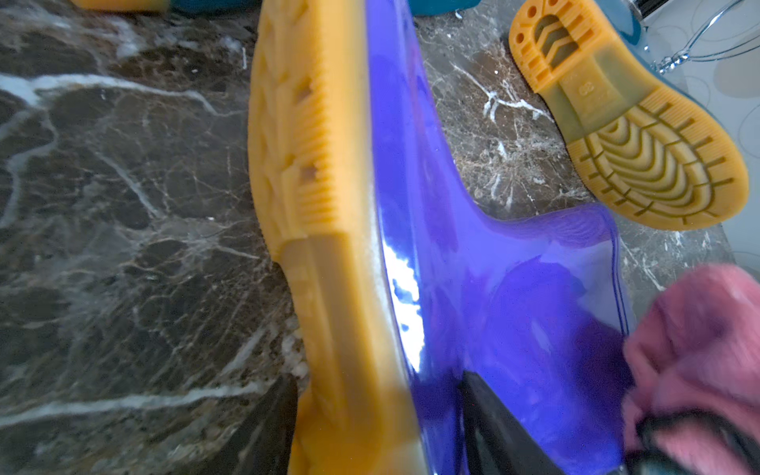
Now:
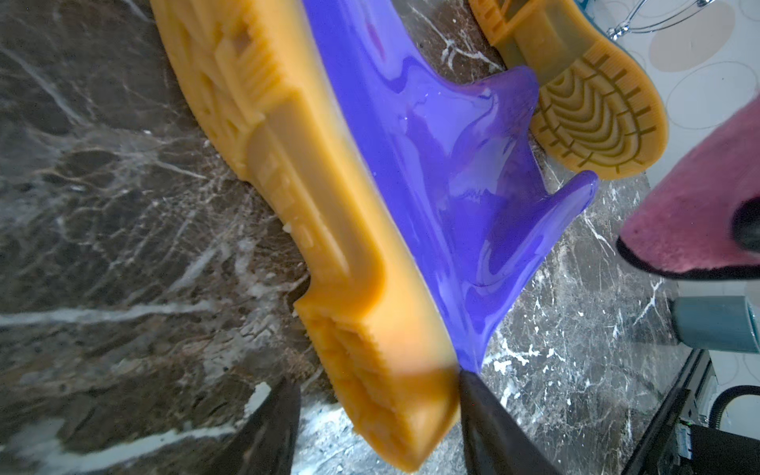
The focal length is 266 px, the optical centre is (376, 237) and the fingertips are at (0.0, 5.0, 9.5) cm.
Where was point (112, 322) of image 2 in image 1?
[171, 408]
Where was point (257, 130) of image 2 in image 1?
[296, 242]
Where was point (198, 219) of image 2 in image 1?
[250, 300]
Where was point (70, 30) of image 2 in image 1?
[155, 133]
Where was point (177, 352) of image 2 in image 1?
[225, 436]
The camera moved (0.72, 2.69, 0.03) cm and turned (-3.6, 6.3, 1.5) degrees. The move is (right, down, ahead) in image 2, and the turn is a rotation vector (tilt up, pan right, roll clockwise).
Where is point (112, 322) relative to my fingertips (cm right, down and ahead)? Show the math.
Same point in image 1: (171, 408)
Lens distortion: small
With the camera's turn undone = (171, 408) rotated by (3.6, -6.3, -1.5) degrees = (135, 406)
Shift in y = 406 - 322 = 84 px
Pixels from centre = 406 - 237 = 169 px
Depth = (focal length × move down - pixels from centre × move ahead) / shift = (266 × 2.69 - 169 × 0.03) / 84 = (715.54 - 5.07) / 84 = 710.47 / 84 = 8.5 cm
Right of the camera = (x - centre x) × depth / focal length = (112 - 376) × 8.5 / 266 = -8.4 cm
Down from the camera = (y - centre y) × depth / focal length = (322 - 237) × 8.5 / 266 = 2.7 cm
Offset = (right, down, depth) - fingertips = (-8.4, 2.7, 8.5) - (0.0, 5.0, 9.5) = (-8.4, -2.3, -1.0) cm
Between the fingers? no
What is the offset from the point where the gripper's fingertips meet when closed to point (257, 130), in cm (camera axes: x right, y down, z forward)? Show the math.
Same point in image 1: (296, 242)
Lens distortion: small
With the camera's turn undone = (296, 242) rotated by (3.6, -6.3, -1.5) degrees = (263, 228)
Shift in y = 228 - 130 = 98 px
Pixels from centre = 228 - 237 = -9 px
Depth = (focal length × move down - pixels from centre × move ahead) / shift = (266 × 2.69 - (-9) × 0.03) / 98 = (715.54 - (-0.27)) / 98 = 715.81 / 98 = 7.3 cm
Right of the camera ≈ -3.3 cm
Down from the camera ≈ -2.7 cm
Offset = (right, down, depth) - fingertips = (-3.3, -2.7, 7.3) - (0.0, 5.0, 9.5) = (-3.3, -7.7, -2.2) cm
Between the fingers? no
